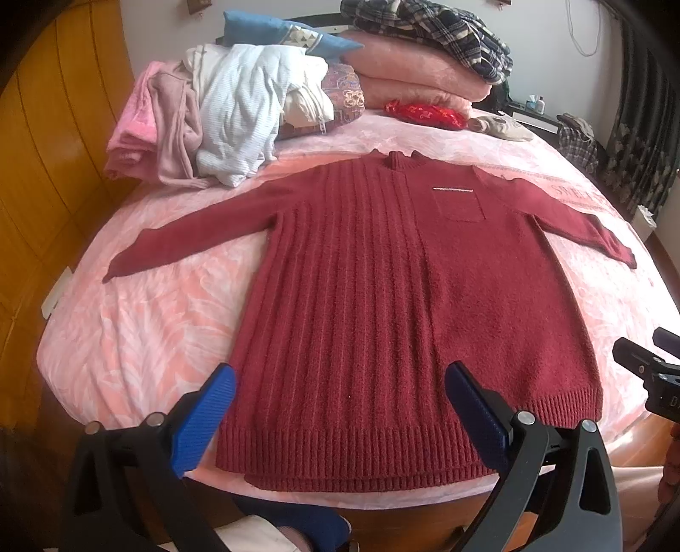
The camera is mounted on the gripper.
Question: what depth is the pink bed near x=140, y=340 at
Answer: Roughly 11.8in.

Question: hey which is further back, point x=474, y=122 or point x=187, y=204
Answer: Point x=474, y=122.

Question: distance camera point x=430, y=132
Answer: Roughly 26.6in.

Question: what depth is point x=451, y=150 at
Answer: Roughly 23.1in.

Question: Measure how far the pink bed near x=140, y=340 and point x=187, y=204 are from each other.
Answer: Roughly 13.9in.

